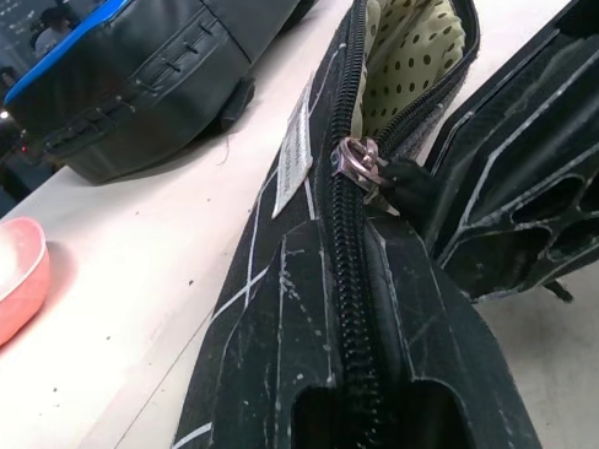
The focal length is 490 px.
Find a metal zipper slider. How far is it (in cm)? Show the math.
Pixel: (355, 157)
Edge pixels: (339, 145), (383, 181)
Span in pixels = √((383 - 339)² + (181 - 145)²) = 57 px
Real span ≈ 1.1 cm
Depth = focal length · real span / span in pixels = 490 · 1.1 / 57 = 9.5 cm
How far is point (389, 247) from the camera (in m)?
0.075
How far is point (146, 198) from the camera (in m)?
0.359
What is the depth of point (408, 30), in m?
0.168
